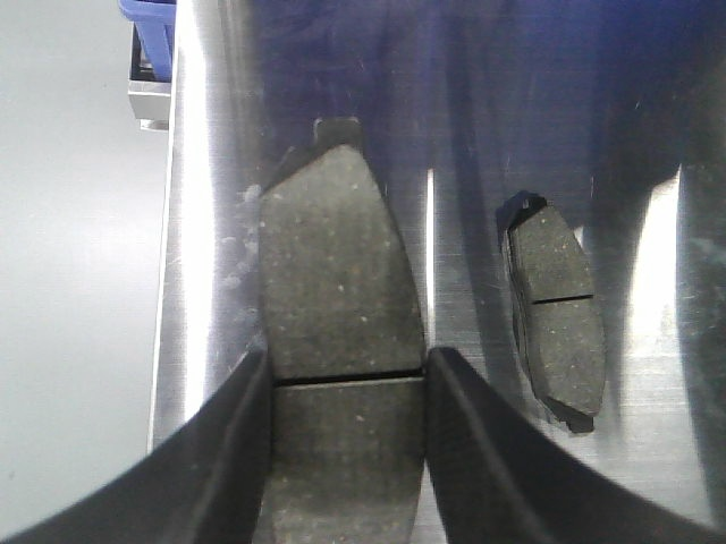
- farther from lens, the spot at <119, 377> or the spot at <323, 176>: the spot at <119, 377>
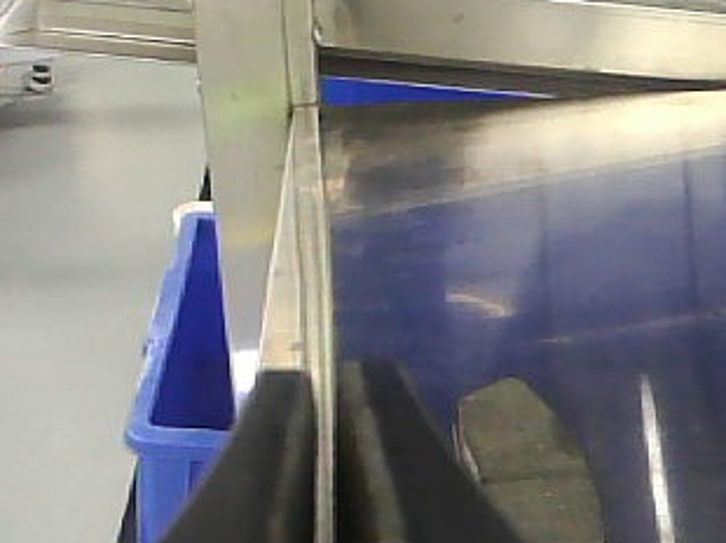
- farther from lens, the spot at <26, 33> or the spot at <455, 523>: the spot at <26, 33>
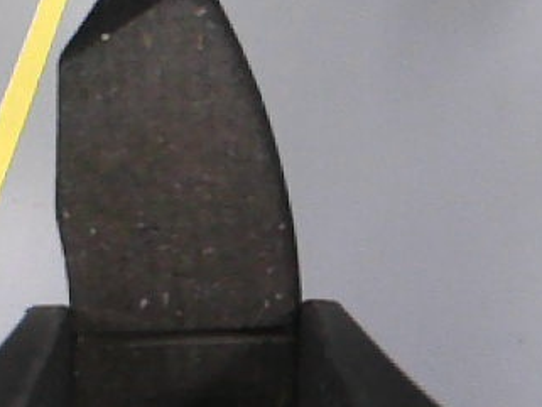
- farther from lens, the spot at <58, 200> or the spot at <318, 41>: the spot at <318, 41>
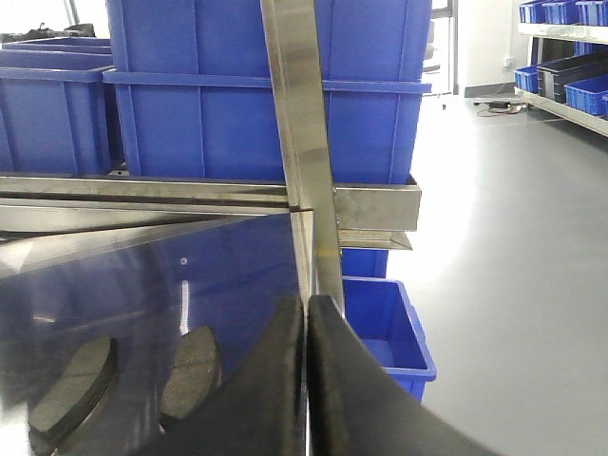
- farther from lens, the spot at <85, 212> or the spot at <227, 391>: the spot at <85, 212>
